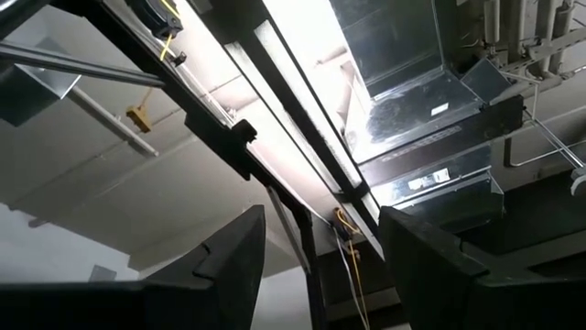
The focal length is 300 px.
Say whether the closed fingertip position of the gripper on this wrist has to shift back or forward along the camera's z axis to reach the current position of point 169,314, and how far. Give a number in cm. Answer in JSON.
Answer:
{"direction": "back", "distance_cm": 6.7}

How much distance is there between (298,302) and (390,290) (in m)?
1.057

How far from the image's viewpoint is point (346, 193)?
6.215ft

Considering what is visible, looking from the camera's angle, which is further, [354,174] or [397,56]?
[354,174]

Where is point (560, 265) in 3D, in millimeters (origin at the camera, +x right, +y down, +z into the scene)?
(2558, 975, 2876)

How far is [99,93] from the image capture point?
209.0 centimetres

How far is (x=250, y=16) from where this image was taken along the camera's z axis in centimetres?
103.1

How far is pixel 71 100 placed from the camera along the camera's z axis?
209.1 centimetres

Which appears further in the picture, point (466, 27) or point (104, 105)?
point (104, 105)

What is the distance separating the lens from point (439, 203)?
2947 millimetres

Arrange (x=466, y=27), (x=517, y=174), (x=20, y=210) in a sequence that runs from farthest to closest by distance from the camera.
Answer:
(x=517, y=174)
(x=20, y=210)
(x=466, y=27)

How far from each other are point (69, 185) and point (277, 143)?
1942mm

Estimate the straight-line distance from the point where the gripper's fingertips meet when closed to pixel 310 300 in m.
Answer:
0.843

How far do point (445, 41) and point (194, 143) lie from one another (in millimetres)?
1988

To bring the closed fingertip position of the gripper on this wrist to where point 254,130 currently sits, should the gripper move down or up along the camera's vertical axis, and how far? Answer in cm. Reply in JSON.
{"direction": "up", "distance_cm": 11.0}

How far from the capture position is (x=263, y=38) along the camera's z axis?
1.097 meters

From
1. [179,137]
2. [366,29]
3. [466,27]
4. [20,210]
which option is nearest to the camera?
[366,29]

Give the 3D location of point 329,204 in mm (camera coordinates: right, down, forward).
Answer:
(357, 460, 3486)

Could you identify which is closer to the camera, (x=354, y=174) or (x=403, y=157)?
(x=354, y=174)

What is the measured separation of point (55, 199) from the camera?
277.6cm

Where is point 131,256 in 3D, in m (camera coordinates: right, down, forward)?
(-2.070, 1.122, 3.650)

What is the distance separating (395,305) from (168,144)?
296.2cm

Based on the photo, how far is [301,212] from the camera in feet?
3.420

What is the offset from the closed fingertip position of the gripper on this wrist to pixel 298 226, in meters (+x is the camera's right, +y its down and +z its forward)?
(-0.010, 0.195, 0.928)

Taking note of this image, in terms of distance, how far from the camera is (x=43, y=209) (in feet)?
9.343

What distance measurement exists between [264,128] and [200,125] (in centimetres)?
187.5

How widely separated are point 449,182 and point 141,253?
3.536 metres
